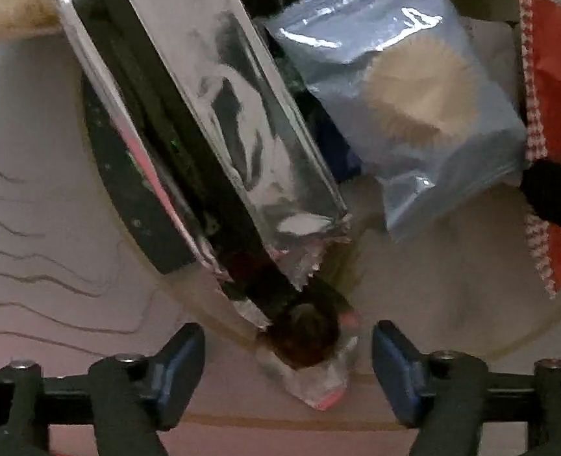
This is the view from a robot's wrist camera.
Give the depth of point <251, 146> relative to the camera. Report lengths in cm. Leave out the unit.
12.0

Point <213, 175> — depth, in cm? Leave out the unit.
11.8

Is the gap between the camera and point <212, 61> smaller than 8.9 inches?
yes

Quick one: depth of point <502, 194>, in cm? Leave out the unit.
15.6

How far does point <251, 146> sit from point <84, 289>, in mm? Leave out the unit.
76

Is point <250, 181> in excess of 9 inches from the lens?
no

